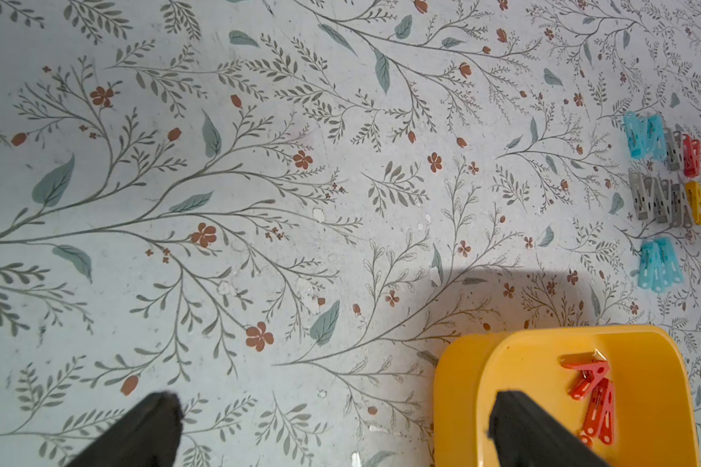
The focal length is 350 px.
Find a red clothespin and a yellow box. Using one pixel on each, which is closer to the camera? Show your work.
Red clothespin: at (690, 144), depth ≈ 50.3 cm
Yellow box: at (486, 364), depth ≈ 23.8 cm
Depths: 23.8 < 50.3
Closer to the camera: yellow box
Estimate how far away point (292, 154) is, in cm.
28.0
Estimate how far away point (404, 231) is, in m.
0.307
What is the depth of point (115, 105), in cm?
23.7
